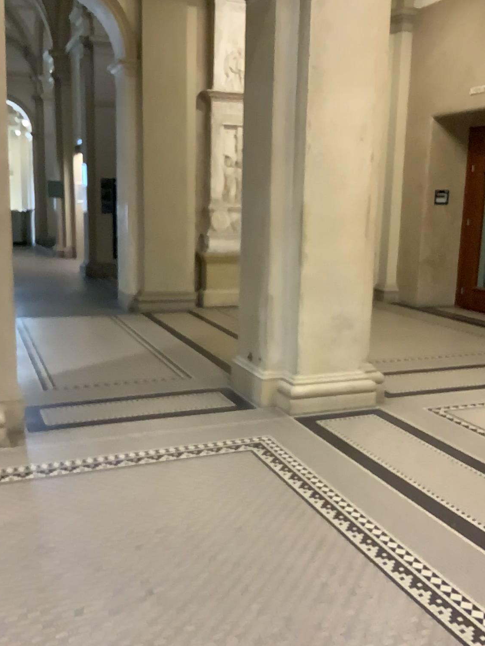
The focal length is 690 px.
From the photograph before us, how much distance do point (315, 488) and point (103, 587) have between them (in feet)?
4.42

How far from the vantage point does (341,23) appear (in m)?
4.76

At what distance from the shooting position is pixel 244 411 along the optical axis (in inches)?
194

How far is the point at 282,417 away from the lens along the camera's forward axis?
15.8ft

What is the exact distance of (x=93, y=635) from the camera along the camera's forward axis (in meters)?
2.43

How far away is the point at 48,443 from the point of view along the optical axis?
4235 mm

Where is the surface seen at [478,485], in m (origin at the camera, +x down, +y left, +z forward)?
(0.88, -1.28, 3.73)

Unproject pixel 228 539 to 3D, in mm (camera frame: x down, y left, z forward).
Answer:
(974, 63, 3110)

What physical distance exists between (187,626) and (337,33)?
12.9 feet

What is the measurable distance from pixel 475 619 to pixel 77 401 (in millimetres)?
3159

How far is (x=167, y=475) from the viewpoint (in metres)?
3.83

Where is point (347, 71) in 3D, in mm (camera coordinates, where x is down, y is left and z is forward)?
(-1768, -736, 4833)

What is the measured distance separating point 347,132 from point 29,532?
333 centimetres

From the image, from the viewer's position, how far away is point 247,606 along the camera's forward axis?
260 centimetres

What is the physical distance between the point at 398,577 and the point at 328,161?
3.02 meters

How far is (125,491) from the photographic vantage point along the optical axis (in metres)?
3.61

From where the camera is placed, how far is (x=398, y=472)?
12.8 ft
